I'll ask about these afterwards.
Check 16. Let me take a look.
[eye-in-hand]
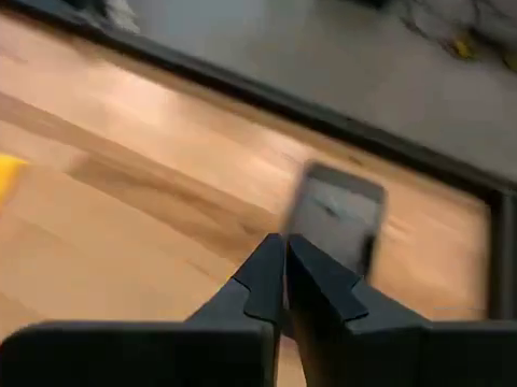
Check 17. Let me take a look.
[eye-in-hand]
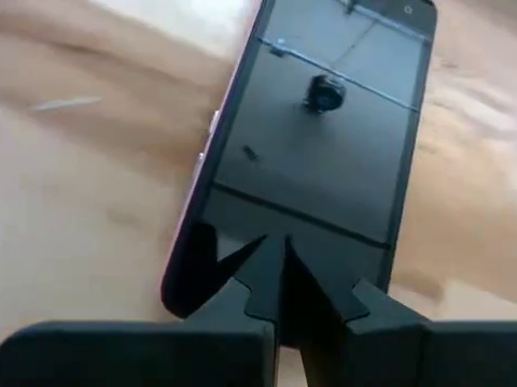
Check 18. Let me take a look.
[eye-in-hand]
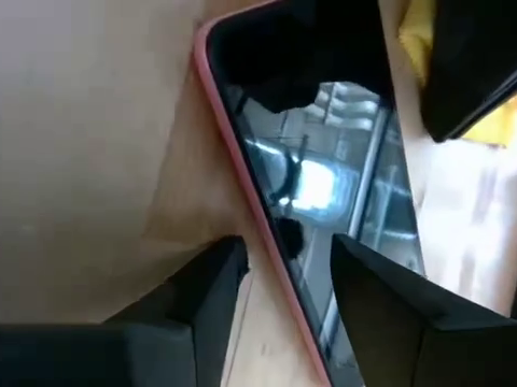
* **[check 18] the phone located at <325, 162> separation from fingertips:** 3 centimetres
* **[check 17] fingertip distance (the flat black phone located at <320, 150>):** 4 centimetres
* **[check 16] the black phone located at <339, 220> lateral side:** Right
